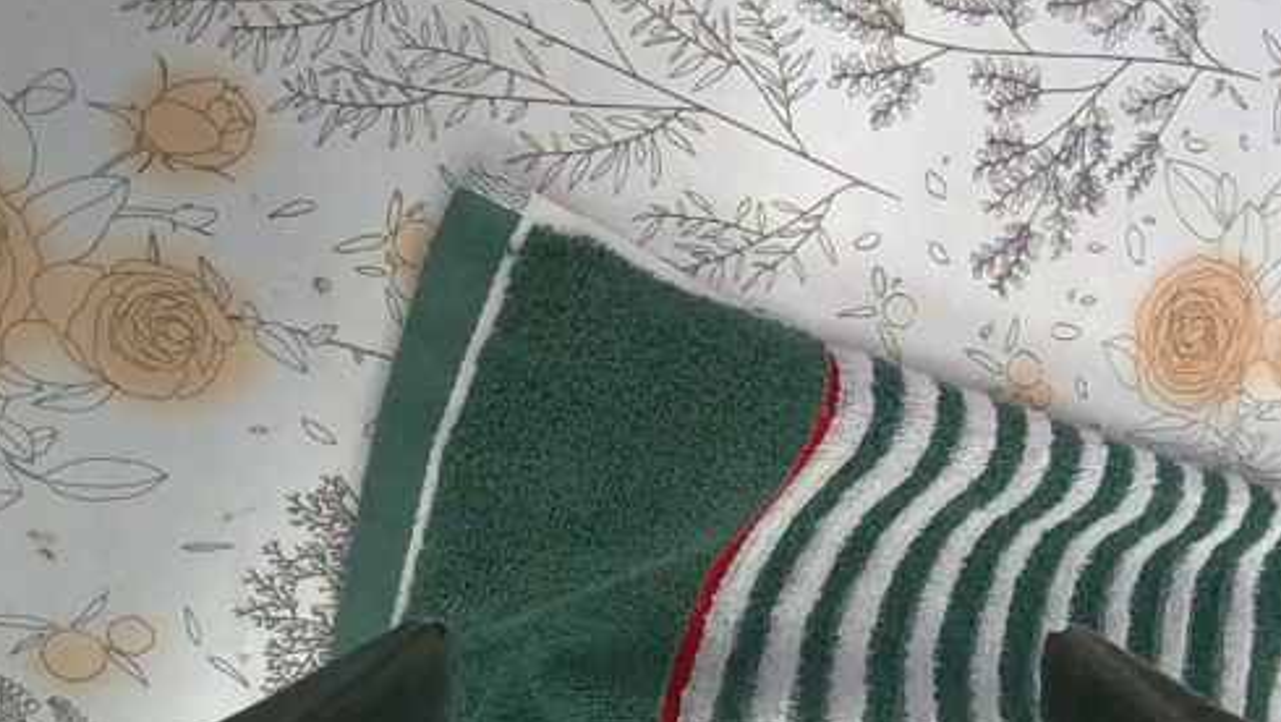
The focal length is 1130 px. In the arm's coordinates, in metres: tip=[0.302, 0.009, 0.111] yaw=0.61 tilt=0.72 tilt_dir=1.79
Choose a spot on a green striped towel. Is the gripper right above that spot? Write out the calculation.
Green striped towel: at (746, 545)
Going straight down, the gripper lands at: (610, 498)
Error right in the picture ≈ 0.031 m
Error up in the picture ≈ -0.013 m
Picture right, in the arm's axes = (cos(yaw), sin(yaw)) = (cos(0.61), sin(0.61)) = (0.820, 0.573)
Picture up, in the arm's axes = (-sin(yaw), cos(yaw)) = (-0.573, 0.820)
Move = error right · picture right + error up · picture up = 0.031 · (0.820, 0.573) + (-0.013) · (-0.573, 0.820) = (0.033, 0.007) m
Target = tip + move = (0.302, 0.009) + (0.033, 0.007) = (0.335, 0.016) m
Distance to move = √(0.033² + 0.007²) = 0.034 m
Lined up (within 0.02 m)? 0.034 ≥ 0.02, so no
